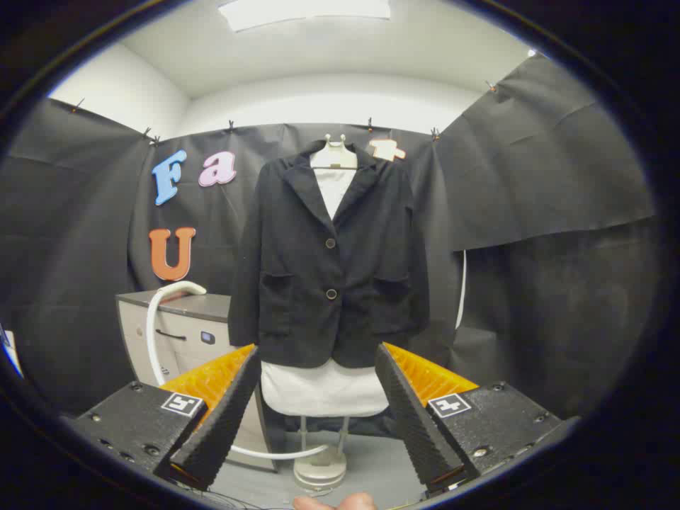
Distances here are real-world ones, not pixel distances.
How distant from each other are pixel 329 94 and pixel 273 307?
60.77 inches

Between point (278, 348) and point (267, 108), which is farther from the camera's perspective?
point (267, 108)

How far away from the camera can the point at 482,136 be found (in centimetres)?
68.2

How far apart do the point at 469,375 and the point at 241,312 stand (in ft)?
3.510

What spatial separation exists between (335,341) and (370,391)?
0.186 metres

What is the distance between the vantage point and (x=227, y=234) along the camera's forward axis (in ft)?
3.180

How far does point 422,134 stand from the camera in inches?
44.59

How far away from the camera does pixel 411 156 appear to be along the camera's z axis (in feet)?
3.659

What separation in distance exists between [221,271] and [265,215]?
591mm

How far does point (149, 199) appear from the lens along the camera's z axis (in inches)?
35.26

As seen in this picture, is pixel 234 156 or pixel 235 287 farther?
pixel 234 156

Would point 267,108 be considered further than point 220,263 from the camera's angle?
Yes

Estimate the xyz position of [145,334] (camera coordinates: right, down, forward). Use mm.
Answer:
(-604, 288, 471)

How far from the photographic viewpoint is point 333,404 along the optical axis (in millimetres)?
445

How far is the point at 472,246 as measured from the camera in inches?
34.14

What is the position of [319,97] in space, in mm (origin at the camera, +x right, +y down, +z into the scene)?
(-112, -1207, 1156)

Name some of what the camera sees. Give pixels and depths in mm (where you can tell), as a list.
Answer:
- white dress form (324, 389): 458 mm
- light panel (303, 10)

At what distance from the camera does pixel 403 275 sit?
521 mm
